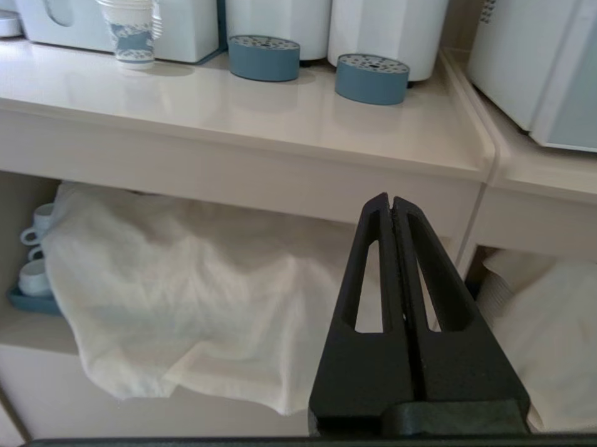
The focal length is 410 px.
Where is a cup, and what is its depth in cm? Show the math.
Position in the image: (33, 282)
Edges: (28, 262), (37, 297)
Apparent span = √((37 - 28)² + (297 - 262)²) = 36 px
Physical span ≈ 7.1 cm
Depth = focal length · physical span / apparent span = 410 · 7.1 / 36 = 80.9 cm
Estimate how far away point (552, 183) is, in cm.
48.6
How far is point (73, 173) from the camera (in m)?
0.53
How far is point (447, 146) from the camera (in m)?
0.53
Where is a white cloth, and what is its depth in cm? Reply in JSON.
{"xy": [195, 283], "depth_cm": 75.2}
